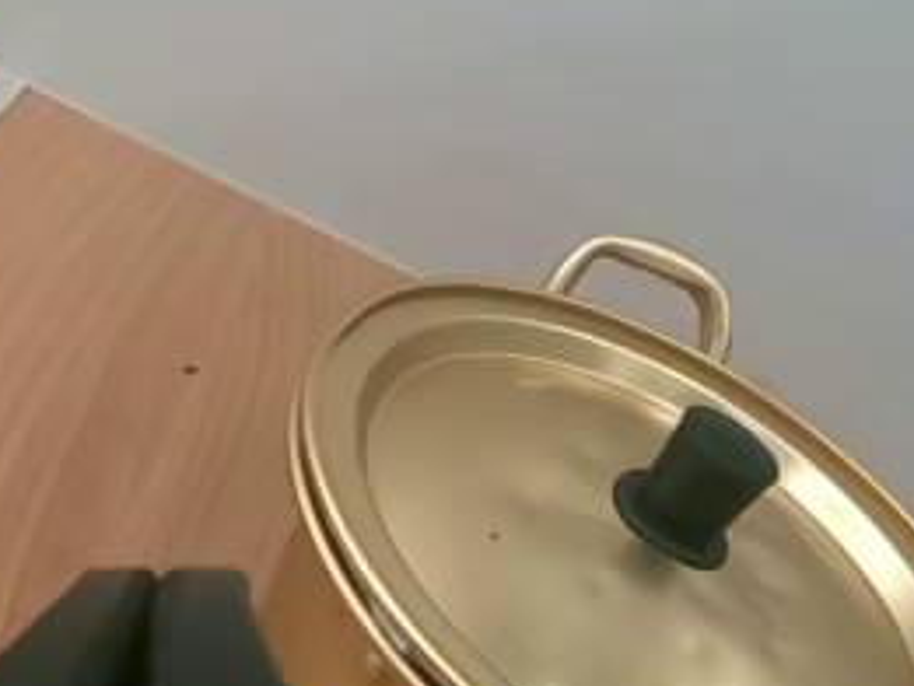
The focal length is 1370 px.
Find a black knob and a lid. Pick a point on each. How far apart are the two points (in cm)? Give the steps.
Black knob: pixel (716, 467), depth ≈ 27.1 cm
Lid: pixel (600, 544), depth ≈ 27.2 cm
Difference across the image ≈ 2.8 cm
Depth difference = 27.2 - 27.1 = 0.1 cm
Straight-line distance = √(difference across the image² + depth difference²) = √(2.8² + 0.1²) = 2.8 cm
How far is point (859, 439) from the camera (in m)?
0.496
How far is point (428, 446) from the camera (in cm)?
28.4
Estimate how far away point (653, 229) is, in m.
0.472
